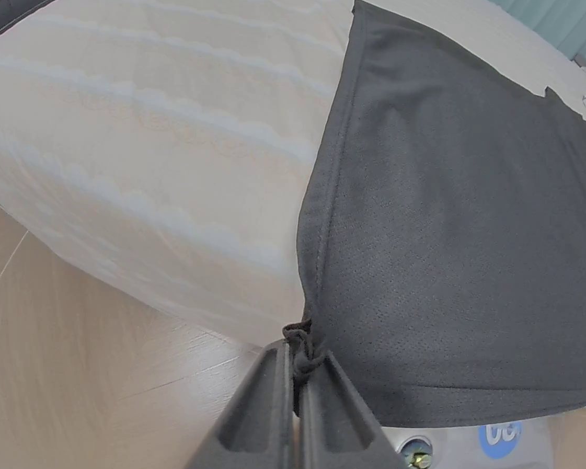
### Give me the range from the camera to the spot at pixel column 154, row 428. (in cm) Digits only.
41.6

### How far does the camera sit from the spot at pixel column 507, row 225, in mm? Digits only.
163

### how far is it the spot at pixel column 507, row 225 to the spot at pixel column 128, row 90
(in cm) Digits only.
30.0

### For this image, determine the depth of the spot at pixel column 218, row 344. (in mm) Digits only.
501

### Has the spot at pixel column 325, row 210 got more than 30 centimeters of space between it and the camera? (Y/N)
N

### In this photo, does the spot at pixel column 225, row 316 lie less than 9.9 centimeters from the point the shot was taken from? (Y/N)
N

